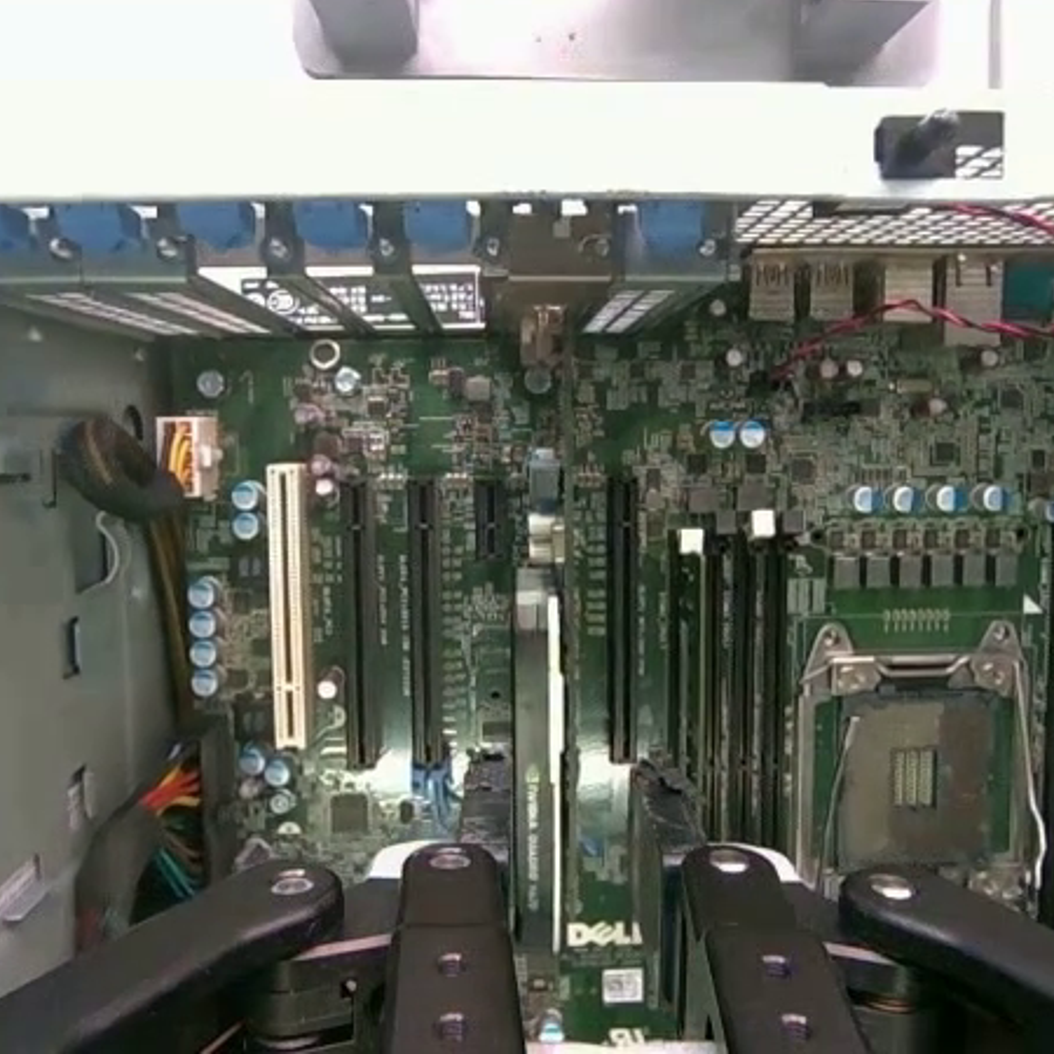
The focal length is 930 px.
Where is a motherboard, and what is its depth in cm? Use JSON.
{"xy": [727, 551], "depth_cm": 28.5}
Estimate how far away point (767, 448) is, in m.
0.29
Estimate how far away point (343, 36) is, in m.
0.28
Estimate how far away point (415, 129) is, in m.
0.13
